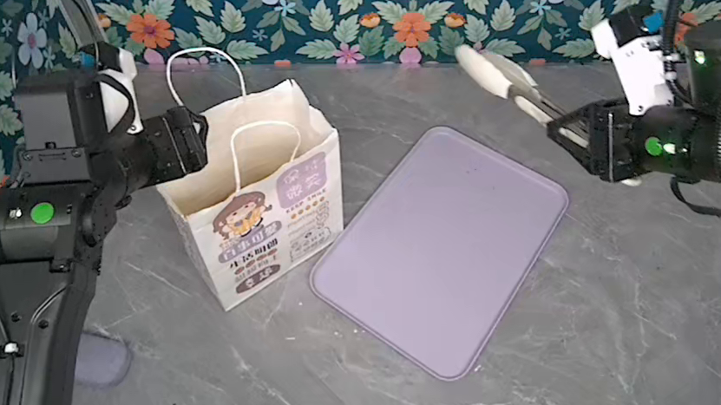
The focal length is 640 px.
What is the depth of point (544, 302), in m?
0.939
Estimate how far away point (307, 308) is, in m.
0.933
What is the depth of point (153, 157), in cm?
61.5
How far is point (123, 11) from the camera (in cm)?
117.0
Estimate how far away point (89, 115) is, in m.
0.518
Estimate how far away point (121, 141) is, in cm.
57.7
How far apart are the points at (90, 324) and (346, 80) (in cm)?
59.7
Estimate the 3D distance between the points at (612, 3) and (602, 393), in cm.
67.0
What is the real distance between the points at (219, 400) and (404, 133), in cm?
52.4
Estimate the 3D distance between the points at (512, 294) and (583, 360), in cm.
12.8
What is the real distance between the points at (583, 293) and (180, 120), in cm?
64.4
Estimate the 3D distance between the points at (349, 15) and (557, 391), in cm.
71.3
